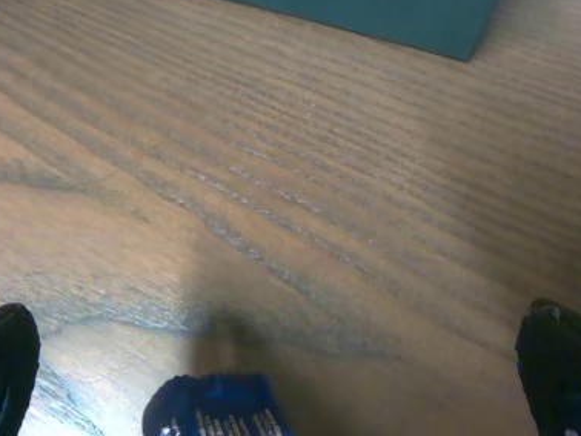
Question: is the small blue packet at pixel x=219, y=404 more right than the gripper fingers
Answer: nope

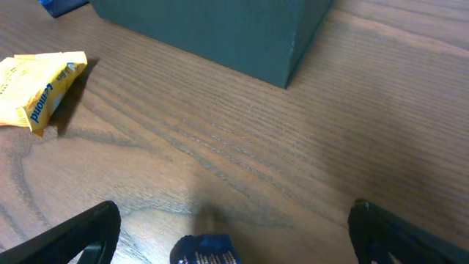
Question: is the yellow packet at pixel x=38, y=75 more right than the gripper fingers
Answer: nope

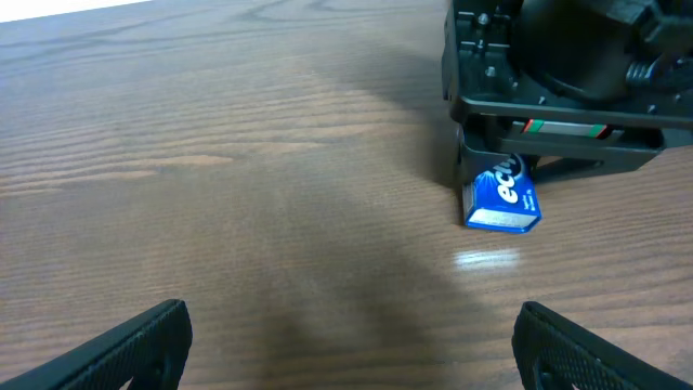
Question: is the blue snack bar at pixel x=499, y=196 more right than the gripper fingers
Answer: yep

